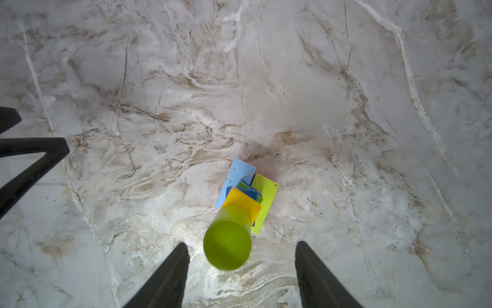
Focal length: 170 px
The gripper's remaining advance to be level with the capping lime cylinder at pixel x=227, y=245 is 0.008 metres.
